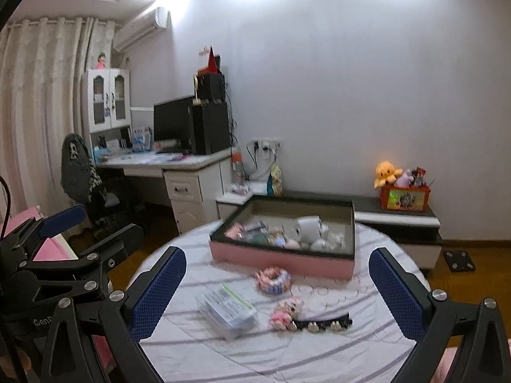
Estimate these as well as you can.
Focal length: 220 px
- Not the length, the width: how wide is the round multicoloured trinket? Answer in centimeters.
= 6.0
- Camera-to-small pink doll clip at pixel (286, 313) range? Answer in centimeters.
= 26.4
